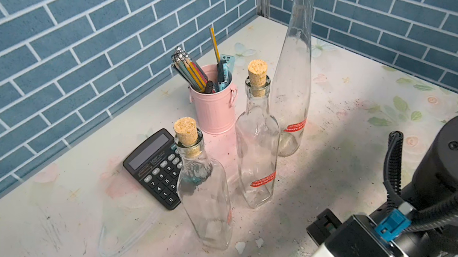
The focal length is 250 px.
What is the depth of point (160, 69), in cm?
72.0
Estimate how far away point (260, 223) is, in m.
0.475
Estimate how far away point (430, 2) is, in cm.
60.0
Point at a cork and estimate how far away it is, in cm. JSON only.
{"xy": [258, 65], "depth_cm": 28.7}
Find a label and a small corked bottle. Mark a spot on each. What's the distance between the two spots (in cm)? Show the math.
Label: pixel (265, 179), depth ~ 42.8 cm
Small corked bottle: pixel (203, 191), depth ~ 30.8 cm
Difference across the image ~ 9.0 cm
Depth difference = 42.8 - 30.8 = 12.0 cm
Total distance = sqrt(difference across the image**2 + depth difference**2) = sqrt(9.0**2 + 12.0**2) = 15.0 cm
